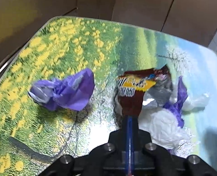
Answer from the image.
Operator: Please compute the straight-line distance between the crumpled purple bag at (x=64, y=91) and the dark red snack wrapper at (x=135, y=88).
Robot: 8.8 cm.
Operator: Please compute the straight-line distance between pixel (x=138, y=155) and pixel (x=127, y=139).
Robot: 1.7 cm.
Operator: Please compute the straight-line distance between pixel (x=85, y=95) and pixel (x=107, y=15).
Robot: 99.0 cm.
